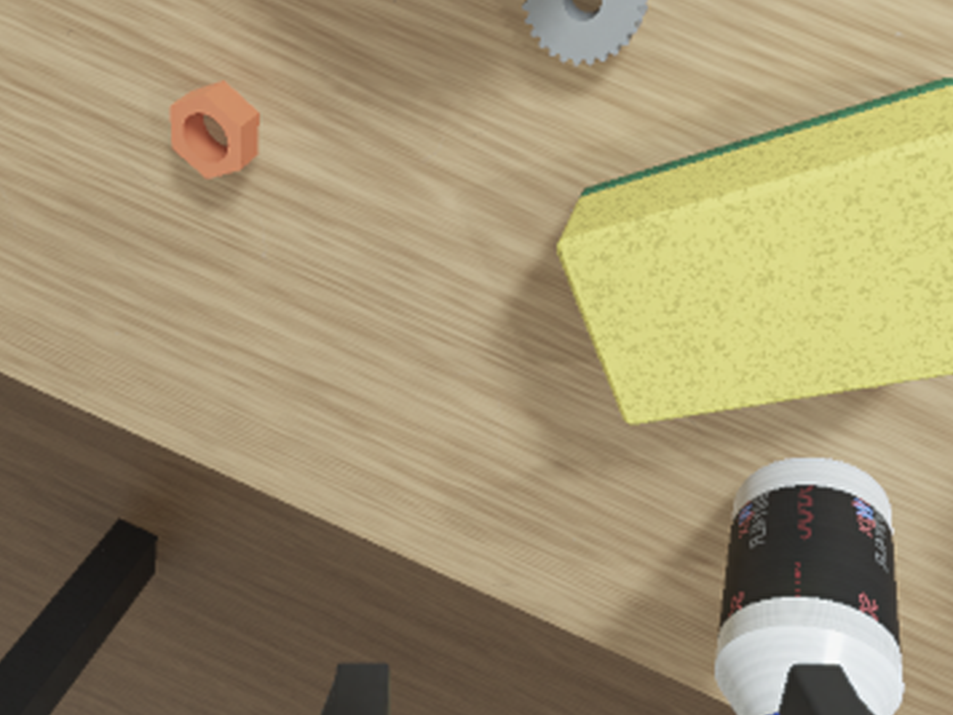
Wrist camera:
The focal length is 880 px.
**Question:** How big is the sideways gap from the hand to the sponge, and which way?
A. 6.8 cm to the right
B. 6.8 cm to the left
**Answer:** A

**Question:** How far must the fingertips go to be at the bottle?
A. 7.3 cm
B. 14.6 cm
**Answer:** B

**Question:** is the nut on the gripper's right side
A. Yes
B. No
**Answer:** B

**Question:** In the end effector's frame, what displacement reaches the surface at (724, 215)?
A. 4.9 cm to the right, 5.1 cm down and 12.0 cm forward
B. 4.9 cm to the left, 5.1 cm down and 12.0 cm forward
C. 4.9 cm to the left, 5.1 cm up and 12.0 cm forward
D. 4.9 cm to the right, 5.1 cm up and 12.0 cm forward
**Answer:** D

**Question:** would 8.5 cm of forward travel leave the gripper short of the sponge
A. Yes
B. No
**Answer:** A

